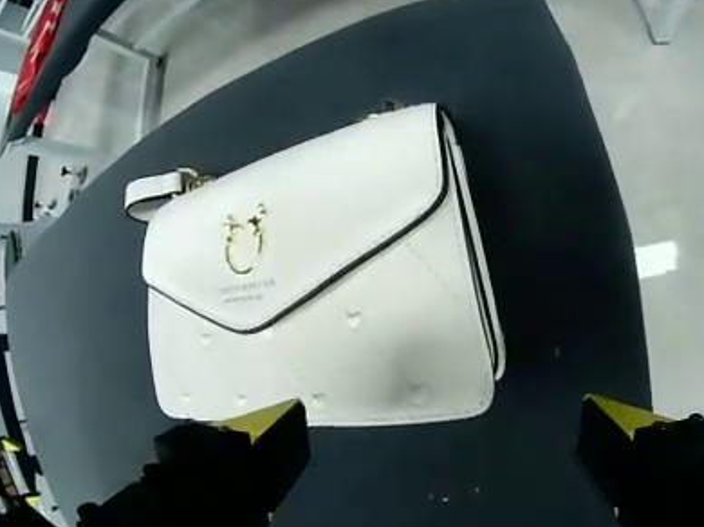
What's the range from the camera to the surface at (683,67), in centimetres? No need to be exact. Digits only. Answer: 64
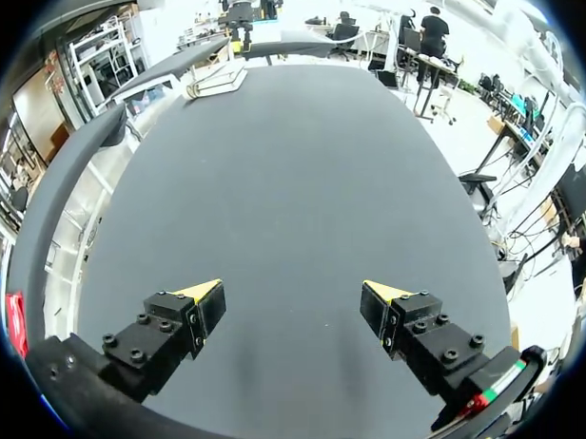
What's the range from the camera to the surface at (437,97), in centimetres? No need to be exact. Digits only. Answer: 209
